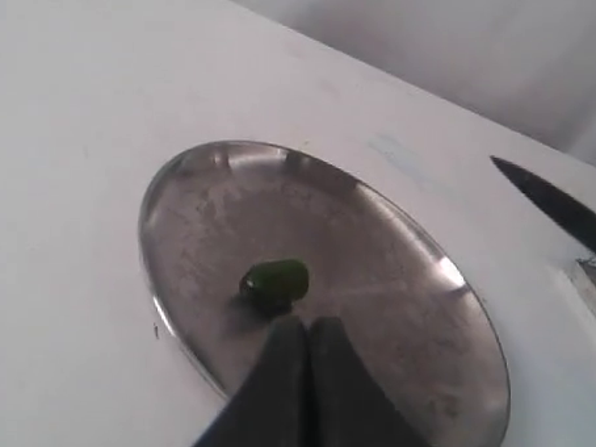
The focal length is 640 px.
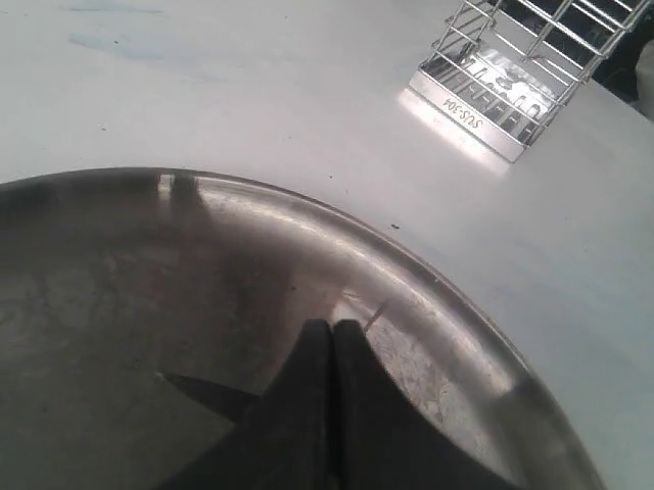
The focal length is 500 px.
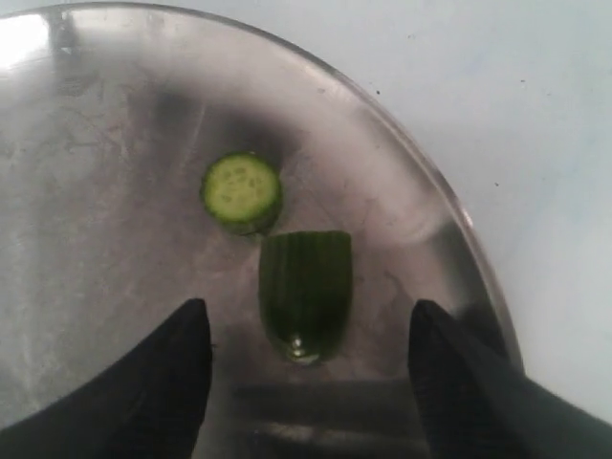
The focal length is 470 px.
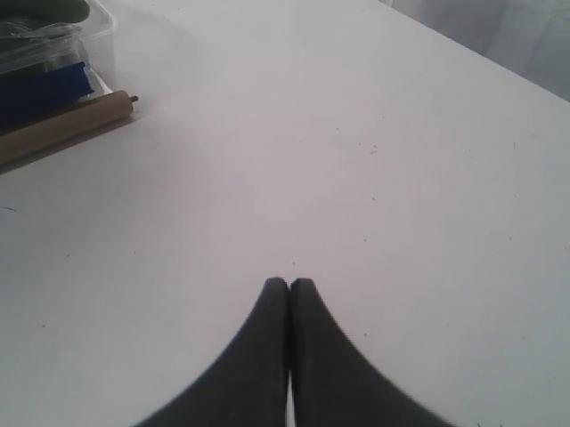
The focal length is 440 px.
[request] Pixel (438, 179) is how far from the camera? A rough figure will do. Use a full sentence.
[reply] The range from the camera to pixel (438, 179) is 44 centimeters.
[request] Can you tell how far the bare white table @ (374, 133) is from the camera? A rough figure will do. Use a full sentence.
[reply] From where the picture was taken, the bare white table @ (374, 133) is about 48 centimeters away.
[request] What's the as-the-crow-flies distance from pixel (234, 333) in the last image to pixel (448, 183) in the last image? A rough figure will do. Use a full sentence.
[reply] As the crow flies, pixel (234, 333) in the last image to pixel (448, 183) in the last image is 26 centimeters.
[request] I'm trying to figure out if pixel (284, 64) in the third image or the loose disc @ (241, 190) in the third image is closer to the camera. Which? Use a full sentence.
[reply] Between pixel (284, 64) in the third image and the loose disc @ (241, 190) in the third image, the one that comes first in depth is the loose disc @ (241, 190) in the third image.
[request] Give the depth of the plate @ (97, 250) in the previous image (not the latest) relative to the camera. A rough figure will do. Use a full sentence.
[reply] By my estimate, the plate @ (97, 250) in the previous image (not the latest) is 14 centimeters from the camera.
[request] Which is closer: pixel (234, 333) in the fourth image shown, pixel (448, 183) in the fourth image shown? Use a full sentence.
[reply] Of the two, pixel (234, 333) in the fourth image shown and pixel (448, 183) in the fourth image shown, the one nearest the camera is pixel (234, 333) in the fourth image shown.
